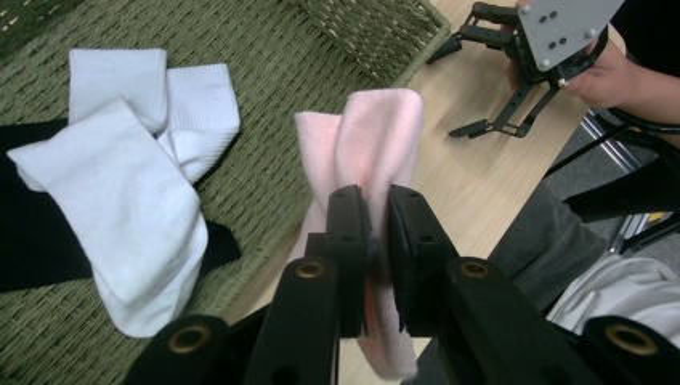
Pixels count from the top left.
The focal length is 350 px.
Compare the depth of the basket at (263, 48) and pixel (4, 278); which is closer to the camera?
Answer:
That would be pixel (4, 278).
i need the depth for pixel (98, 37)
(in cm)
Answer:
It's about 28.2 centimetres away.
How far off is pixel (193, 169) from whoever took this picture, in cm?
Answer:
27.5 centimetres from the camera.
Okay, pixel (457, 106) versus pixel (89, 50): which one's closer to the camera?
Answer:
Pretty sure it's pixel (89, 50).
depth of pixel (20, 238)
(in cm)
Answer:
I'd estimate 24.3 centimetres.
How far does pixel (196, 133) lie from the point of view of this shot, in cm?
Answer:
It's 27.4 centimetres away.
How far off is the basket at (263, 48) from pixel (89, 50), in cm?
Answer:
Roughly 13.7 centimetres.
